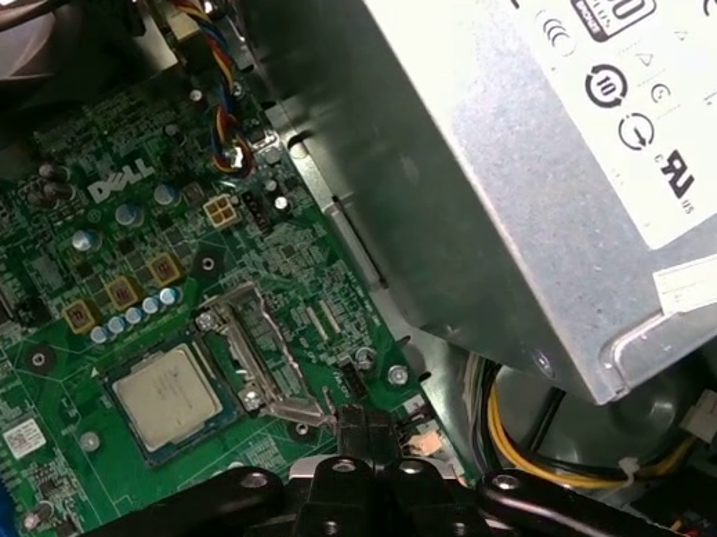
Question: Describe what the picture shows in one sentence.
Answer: A black gripper reaches into an open Dell computer, with a processor sitting on the motherboard next to a metal power supply.

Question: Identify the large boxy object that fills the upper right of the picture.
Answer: It is a computer power supply in a metal case.

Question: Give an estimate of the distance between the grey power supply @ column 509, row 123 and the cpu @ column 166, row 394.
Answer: It's about 0.173 meters.

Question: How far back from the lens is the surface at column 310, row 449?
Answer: The surface at column 310, row 449 sits about 0.220 meters away.

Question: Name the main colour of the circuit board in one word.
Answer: Green

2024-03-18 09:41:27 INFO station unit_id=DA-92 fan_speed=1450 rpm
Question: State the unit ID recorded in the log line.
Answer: The unit ID is DA-92.

